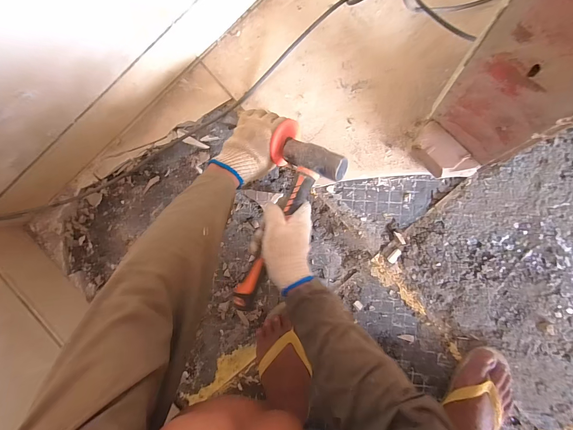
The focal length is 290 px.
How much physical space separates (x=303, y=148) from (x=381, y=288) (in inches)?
12.13

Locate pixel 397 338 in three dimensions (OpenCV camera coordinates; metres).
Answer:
(0.213, 0.238, 0.553)

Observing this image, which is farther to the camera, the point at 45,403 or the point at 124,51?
the point at 124,51

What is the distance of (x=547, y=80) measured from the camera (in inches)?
10.88

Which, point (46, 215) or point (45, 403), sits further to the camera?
point (46, 215)

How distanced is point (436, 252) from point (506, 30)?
37.6 cm

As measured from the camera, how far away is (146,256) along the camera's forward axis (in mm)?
292

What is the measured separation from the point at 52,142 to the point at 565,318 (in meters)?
0.95

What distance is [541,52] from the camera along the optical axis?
10.33 inches

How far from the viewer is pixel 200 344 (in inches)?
22.75

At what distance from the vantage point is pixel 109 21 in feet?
1.29

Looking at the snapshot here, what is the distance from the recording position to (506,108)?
0.34m

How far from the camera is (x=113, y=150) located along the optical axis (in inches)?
22.47

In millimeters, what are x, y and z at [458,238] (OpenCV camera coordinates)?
(325, 43, 542)

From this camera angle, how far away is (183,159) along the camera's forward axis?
56.9 cm

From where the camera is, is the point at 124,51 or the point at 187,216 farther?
the point at 124,51

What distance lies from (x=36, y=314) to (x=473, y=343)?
775mm

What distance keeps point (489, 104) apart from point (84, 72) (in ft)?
1.78

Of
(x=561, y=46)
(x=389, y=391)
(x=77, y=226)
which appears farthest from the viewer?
(x=77, y=226)

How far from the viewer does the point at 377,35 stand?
529 mm

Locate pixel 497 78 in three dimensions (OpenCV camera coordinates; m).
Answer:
(0.234, -0.152, 0.320)

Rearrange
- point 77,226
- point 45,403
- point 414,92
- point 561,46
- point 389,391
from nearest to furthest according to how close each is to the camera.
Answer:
1. point 45,403
2. point 561,46
3. point 389,391
4. point 414,92
5. point 77,226

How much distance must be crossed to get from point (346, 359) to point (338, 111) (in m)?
0.41
